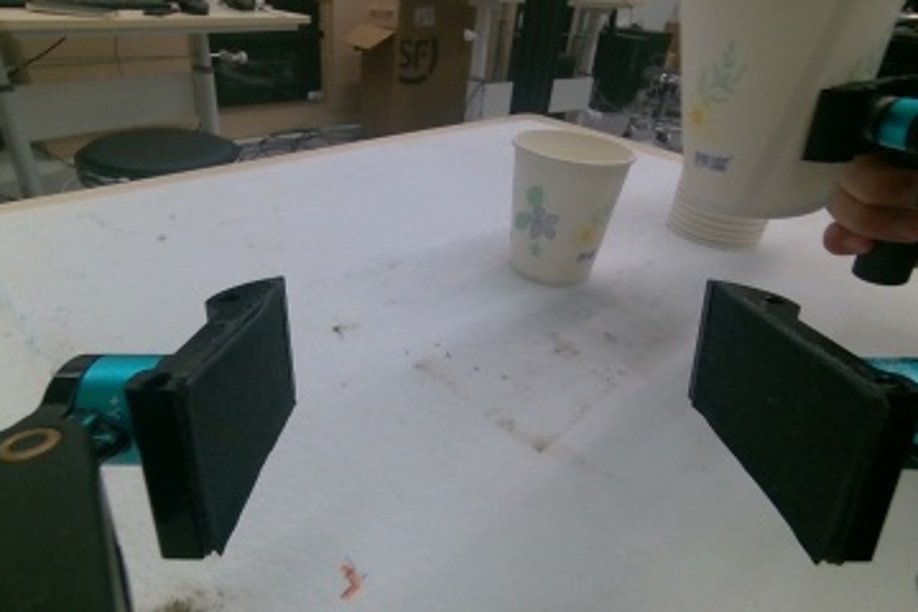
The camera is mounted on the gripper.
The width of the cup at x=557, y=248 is 0.06 m.
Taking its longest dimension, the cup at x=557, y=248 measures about 0.10 m.
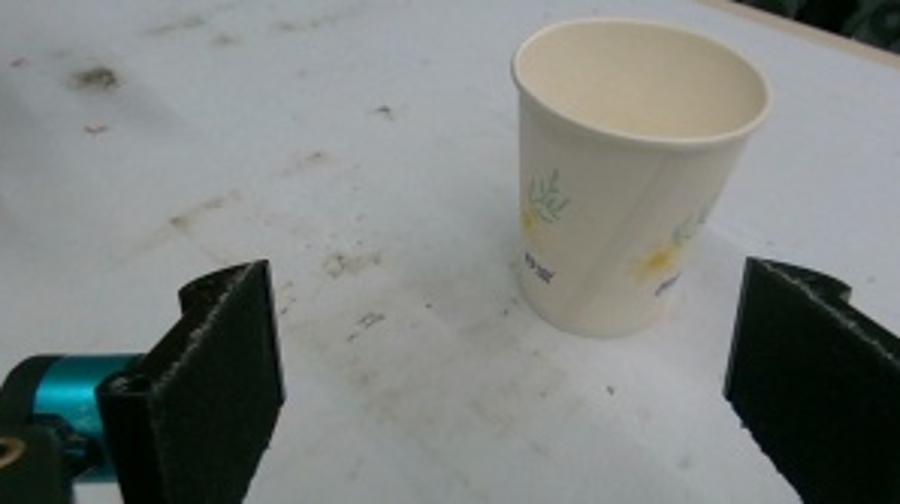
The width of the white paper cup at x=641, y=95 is 0.06 m.
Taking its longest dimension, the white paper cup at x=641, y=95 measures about 0.10 m.
